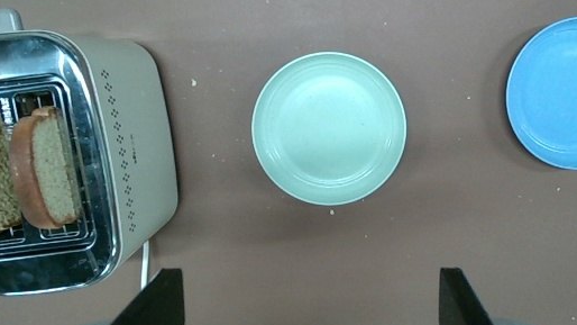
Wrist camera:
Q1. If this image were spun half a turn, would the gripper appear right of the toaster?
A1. no

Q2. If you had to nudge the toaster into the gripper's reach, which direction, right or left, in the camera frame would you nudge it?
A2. right

